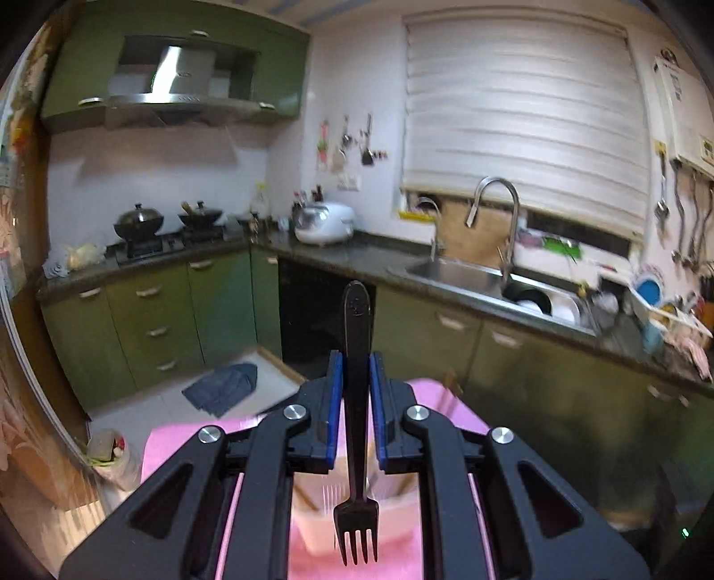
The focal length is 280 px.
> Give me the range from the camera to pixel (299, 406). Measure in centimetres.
8.3
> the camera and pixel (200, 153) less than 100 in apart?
Yes
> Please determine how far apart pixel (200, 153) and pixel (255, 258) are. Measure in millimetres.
940
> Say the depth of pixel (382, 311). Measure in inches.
40.3
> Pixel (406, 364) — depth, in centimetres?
100.8
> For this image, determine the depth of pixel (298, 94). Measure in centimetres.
156.9
